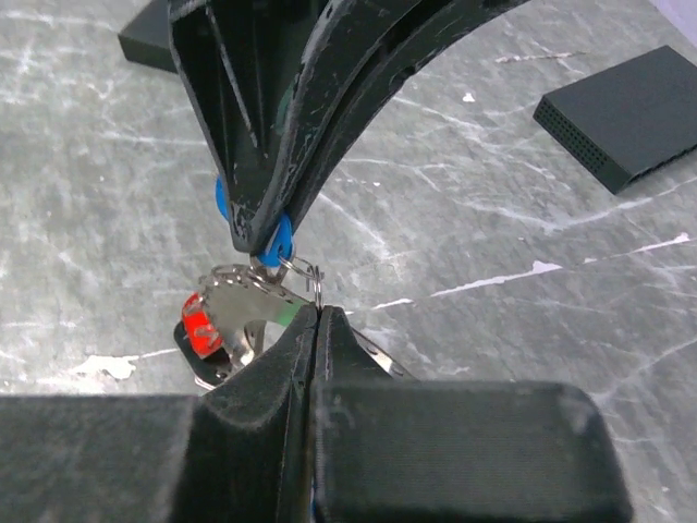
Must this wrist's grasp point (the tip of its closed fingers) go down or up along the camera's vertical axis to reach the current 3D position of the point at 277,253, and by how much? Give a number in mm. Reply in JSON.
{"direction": "up", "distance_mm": 21}

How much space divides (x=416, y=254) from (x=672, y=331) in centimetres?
18.0

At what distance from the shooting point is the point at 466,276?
0.332 meters

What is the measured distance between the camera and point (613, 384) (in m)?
0.298

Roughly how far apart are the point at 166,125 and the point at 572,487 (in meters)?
0.412

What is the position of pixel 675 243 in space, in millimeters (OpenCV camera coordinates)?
(248, -14, 359)

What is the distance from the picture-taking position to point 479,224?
35.5cm

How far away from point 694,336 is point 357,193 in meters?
0.253

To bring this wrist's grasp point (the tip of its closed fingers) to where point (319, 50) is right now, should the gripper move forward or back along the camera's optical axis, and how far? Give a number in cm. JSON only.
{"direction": "back", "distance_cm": 3.6}

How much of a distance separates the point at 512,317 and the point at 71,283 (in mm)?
294

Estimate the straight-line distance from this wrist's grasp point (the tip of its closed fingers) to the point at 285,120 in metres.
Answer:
0.062

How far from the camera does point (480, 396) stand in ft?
0.111

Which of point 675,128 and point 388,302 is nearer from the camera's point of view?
point 388,302

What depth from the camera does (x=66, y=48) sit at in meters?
0.429

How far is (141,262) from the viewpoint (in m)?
0.320

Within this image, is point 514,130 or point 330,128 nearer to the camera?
point 330,128

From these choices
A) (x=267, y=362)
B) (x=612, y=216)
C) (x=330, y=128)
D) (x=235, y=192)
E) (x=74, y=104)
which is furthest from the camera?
(x=74, y=104)

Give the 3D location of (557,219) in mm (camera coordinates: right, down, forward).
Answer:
(159, -32, 363)

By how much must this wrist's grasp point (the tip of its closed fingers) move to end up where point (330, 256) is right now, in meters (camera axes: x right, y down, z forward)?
(-0.005, -0.021, 0.183)

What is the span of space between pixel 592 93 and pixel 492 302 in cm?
22.1

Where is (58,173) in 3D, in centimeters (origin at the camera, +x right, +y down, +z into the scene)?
(-22.2, -6.7, 35.4)

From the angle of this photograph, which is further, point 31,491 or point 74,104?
point 74,104

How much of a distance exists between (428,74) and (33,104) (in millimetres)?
347

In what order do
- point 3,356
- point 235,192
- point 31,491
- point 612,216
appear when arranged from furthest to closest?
1. point 612,216
2. point 3,356
3. point 235,192
4. point 31,491

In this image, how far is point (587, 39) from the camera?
1.594ft

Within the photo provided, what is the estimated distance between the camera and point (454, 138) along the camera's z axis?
0.400 m

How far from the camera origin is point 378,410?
3.3 cm
